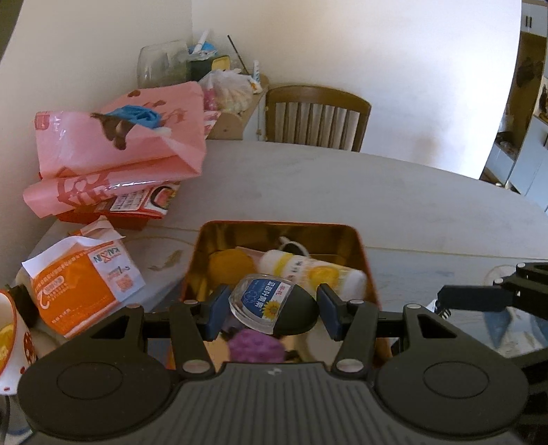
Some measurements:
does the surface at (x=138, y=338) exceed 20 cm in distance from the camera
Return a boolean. false
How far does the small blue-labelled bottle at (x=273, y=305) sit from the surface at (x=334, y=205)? 31 cm
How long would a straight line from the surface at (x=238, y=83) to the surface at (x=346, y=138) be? 62 cm
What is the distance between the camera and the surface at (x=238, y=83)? 66 cm
